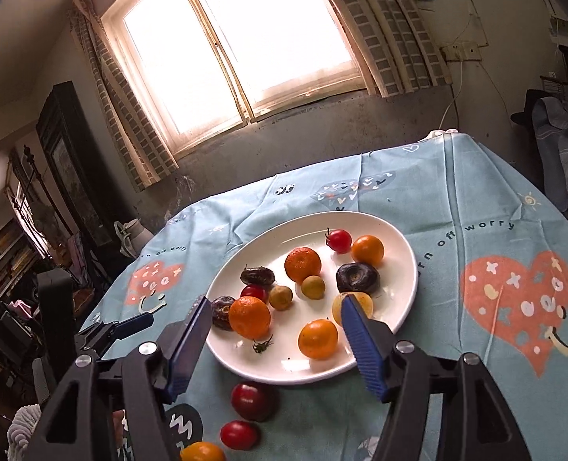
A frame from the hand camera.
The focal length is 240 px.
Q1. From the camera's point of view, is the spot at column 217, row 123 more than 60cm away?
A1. Yes

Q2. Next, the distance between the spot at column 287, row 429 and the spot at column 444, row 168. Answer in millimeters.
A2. 443

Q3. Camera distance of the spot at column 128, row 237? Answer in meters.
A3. 1.016

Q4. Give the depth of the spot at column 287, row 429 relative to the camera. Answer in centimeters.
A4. 15.8

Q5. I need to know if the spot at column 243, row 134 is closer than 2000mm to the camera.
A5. Yes

